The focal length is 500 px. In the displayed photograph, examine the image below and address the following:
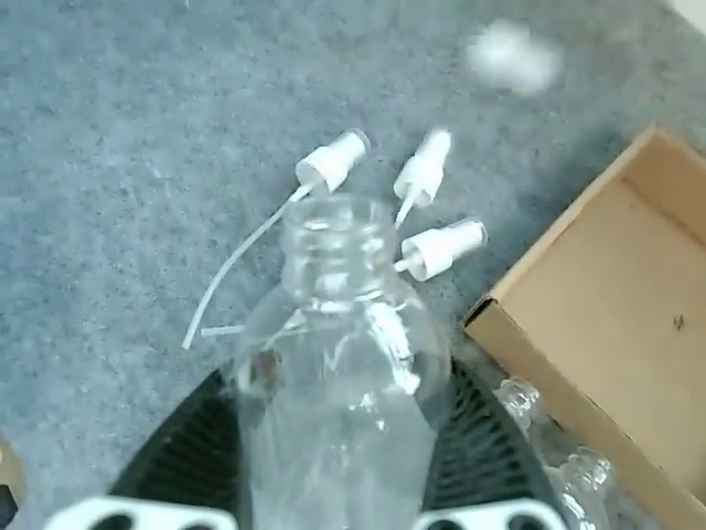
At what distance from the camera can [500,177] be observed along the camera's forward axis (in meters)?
0.29

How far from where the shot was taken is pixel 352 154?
10.73 inches

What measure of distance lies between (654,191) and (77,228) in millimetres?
317

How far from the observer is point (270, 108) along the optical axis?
0.29m

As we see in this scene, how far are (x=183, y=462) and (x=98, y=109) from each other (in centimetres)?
25.4

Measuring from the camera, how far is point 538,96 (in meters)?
0.32

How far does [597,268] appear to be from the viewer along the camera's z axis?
0.27 m

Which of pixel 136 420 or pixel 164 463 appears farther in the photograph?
pixel 136 420

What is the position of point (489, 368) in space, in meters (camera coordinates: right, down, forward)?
(0.061, 0.051, 0.246)

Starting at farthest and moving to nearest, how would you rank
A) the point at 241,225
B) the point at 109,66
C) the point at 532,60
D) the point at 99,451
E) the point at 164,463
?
1. the point at 532,60
2. the point at 109,66
3. the point at 241,225
4. the point at 99,451
5. the point at 164,463

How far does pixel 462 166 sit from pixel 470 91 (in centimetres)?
5.9

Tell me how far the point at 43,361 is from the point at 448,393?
193 millimetres

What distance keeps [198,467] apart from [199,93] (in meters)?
0.25

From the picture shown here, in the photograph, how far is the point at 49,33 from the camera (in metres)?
0.29

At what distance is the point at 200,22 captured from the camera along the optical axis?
31.2 centimetres

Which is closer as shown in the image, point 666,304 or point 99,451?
point 99,451

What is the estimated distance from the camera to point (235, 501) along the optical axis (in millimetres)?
86

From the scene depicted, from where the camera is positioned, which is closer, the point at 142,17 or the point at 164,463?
the point at 164,463

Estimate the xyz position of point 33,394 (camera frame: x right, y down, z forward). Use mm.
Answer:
(-142, 55, 213)

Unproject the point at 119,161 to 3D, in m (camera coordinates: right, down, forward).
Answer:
(-0.131, -0.055, 0.265)

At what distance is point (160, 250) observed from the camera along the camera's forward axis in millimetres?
247

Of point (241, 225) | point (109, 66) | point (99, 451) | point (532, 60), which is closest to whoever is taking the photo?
point (99, 451)

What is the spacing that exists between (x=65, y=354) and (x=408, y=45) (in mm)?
266
